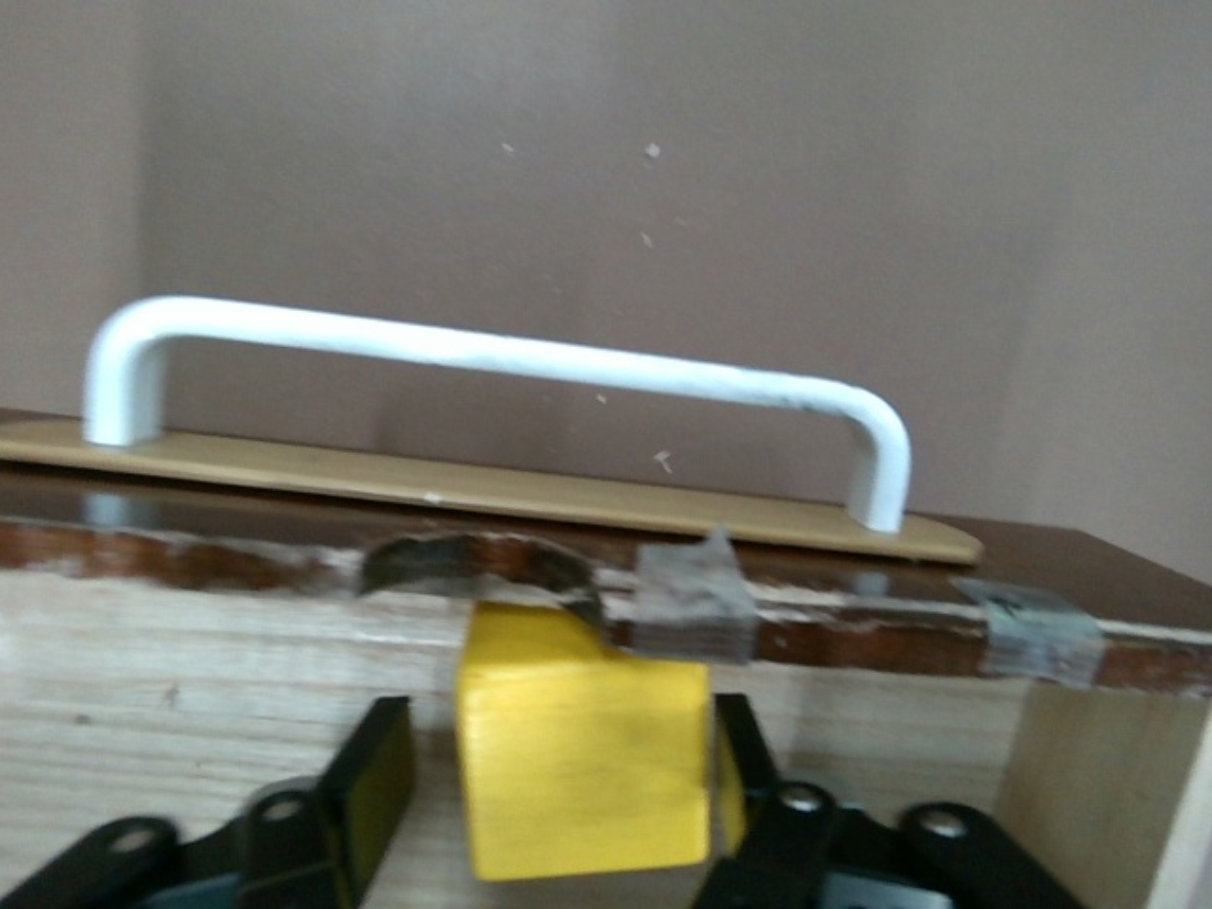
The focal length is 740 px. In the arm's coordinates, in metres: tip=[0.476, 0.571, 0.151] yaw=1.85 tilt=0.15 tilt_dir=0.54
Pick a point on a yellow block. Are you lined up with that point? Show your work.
Yellow block: pixel (582, 737)
Spot straight below the gripper: (562, 724)
Error right in the image ~ 0.004 m
Error up in the image ~ 0.015 m
Image right, in the arm's axes = (cos(yaw), sin(yaw)) = (cos(1.85), sin(1.85)) = (-0.276, 0.961)
Image up, in the arm's axes = (-sin(yaw), cos(yaw)) = (-0.961, -0.276)
Move = error right * image right + error up * image up = 0.004 * (-0.276, 0.961) + 0.015 * (-0.961, -0.276) = (-0.016, 0.000) m
New position = tip + move = (0.476, 0.571) + (-0.016, 0.000) = (0.460, 0.571) m
Length of the move = sqrt((-0.016)**2 + 0.000**2) = 0.016 m
Lined up (within 0.02 m)? 0.016 < 0.02, so yes
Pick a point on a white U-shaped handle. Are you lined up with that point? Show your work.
White U-shaped handle: pixel (127, 358)
Spot straight below the gripper: (562, 724)
Error right in the image ~ -0.079 m
Error up in the image ~ 0.083 m
Image right, in the arm's axes = (cos(yaw), sin(yaw)) = (cos(1.85), sin(1.85)) = (-0.276, 0.961)
Image up, in the arm's axes = (-sin(yaw), cos(yaw)) = (-0.961, -0.276)
Move = error right * image right + error up * image up = -0.079 * (-0.276, 0.961) + 0.083 * (-0.961, -0.276) = (-0.058, -0.099) m
New position = tip + move = (0.476, 0.571) + (-0.058, -0.099) = (0.418, 0.472) m
Length of the move = sqrt((-0.058)**2 + (-0.099)**2) = 0.115 m
Lined up (within 0.02 m)? 0.115 >= 0.02, so no
